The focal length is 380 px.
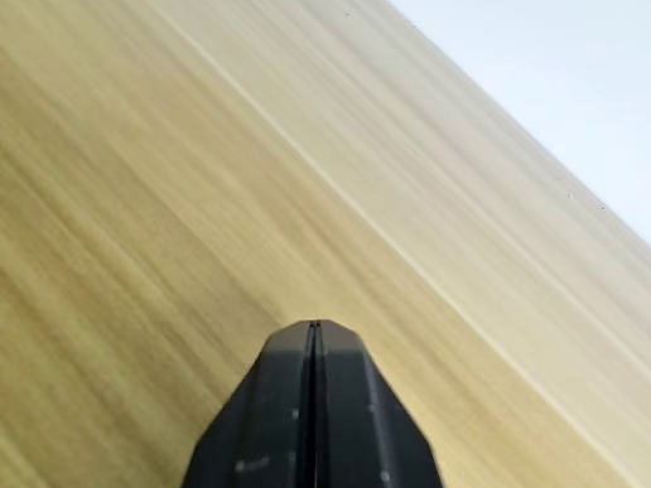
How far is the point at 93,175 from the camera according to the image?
113 mm

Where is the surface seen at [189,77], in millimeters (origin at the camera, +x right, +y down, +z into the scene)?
(-54, -66, 159)

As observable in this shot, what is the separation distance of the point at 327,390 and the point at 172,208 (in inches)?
3.20

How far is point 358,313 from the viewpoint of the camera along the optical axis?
128mm

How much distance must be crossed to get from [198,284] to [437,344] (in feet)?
0.278

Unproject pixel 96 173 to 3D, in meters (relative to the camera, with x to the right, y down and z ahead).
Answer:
(-0.067, -0.021, 0.113)

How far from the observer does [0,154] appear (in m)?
0.104

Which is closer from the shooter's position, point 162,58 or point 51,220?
point 51,220

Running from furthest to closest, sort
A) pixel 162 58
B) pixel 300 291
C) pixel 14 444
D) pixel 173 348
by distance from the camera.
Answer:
pixel 162 58 > pixel 300 291 > pixel 173 348 > pixel 14 444

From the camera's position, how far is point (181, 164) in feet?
0.426

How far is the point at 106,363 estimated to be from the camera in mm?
84

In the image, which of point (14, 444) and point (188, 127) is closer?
point (14, 444)

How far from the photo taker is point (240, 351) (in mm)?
101

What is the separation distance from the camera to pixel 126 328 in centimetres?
9.1

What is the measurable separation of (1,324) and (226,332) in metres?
0.050

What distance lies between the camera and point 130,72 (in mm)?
144

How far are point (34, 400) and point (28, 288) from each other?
0.027 meters

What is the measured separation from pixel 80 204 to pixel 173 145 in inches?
1.56

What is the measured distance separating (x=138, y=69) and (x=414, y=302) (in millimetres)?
134

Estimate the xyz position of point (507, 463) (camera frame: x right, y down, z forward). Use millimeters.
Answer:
(57, 69, 116)

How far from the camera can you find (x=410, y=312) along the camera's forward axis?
0.456ft

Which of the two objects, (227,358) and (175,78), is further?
(175,78)

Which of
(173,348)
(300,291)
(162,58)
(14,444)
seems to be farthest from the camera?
(162,58)
